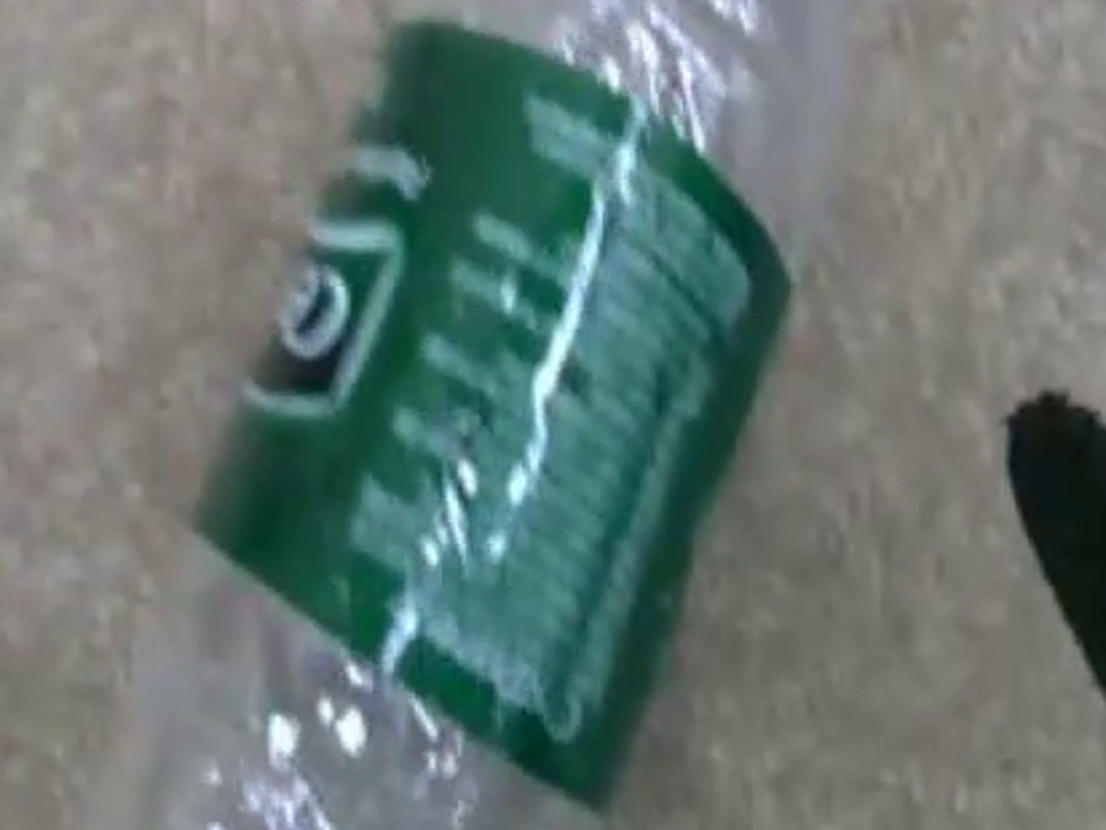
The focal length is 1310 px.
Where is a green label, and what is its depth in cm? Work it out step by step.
Location: (504, 378)
Edge pixels: (280, 319), (717, 487)
Size in pixels = √((717 − 280)² + (487 − 319)²) = 468 px
Actual size ≈ 5.3 cm
Depth = focal length × actual size / size in pixels = 1310 × 5.3 / 468 = 14.8 cm
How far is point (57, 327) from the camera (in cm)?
21.0
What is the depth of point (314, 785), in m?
0.144
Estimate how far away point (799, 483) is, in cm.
19.4
